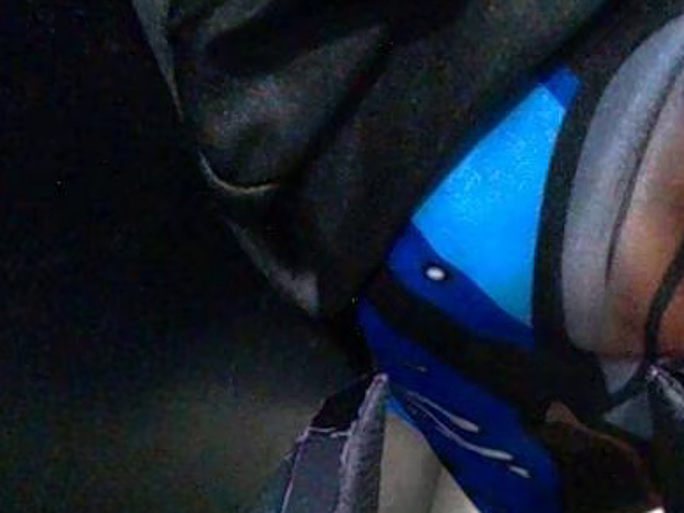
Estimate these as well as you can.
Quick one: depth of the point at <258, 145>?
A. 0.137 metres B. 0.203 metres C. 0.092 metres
A
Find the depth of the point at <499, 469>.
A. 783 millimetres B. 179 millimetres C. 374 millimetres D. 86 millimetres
B
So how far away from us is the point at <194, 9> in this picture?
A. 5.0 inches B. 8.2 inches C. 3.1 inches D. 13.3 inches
A
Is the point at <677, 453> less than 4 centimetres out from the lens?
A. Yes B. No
B
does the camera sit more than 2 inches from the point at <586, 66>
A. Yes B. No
A
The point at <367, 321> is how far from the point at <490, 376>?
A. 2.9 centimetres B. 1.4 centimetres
A
